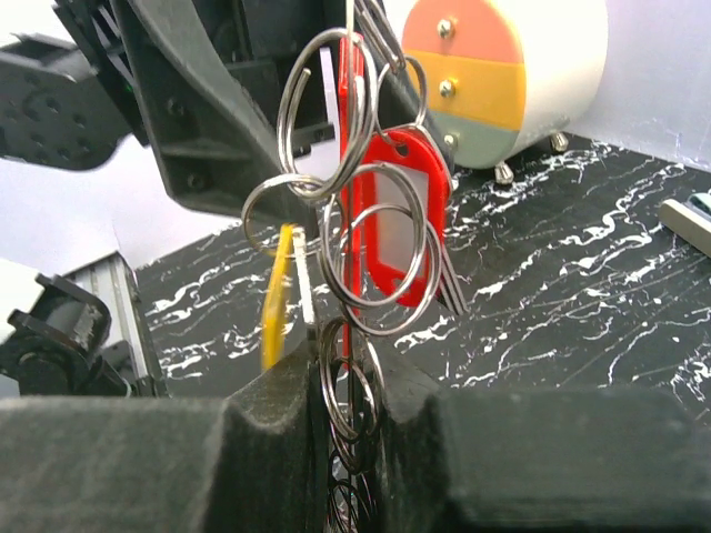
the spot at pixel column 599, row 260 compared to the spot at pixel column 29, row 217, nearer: the spot at pixel column 599, row 260
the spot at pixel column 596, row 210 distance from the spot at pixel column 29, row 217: 29.9 inches
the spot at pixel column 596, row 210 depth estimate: 21.5 inches
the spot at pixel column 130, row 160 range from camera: 24.5 inches
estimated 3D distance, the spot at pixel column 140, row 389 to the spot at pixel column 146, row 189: 12.8 inches
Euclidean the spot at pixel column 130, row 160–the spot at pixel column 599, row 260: 24.6 inches
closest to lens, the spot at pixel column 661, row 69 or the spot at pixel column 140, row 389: the spot at pixel column 140, row 389
